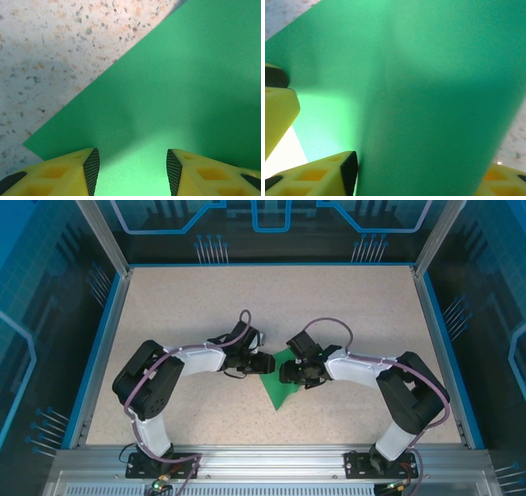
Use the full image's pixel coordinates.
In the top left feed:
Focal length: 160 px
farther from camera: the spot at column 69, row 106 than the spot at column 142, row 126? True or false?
False.
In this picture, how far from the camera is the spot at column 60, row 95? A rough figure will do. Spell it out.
Eight centimetres.
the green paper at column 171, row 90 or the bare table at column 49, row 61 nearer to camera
The bare table.
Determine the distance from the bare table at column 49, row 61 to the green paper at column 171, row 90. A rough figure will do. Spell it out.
Eight centimetres.
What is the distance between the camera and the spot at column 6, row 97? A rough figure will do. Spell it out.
Seven centimetres.
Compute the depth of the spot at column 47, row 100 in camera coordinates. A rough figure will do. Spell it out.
Eight centimetres.
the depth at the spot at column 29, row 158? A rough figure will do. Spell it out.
Eight centimetres.
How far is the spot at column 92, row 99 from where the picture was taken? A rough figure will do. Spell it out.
Nine centimetres.
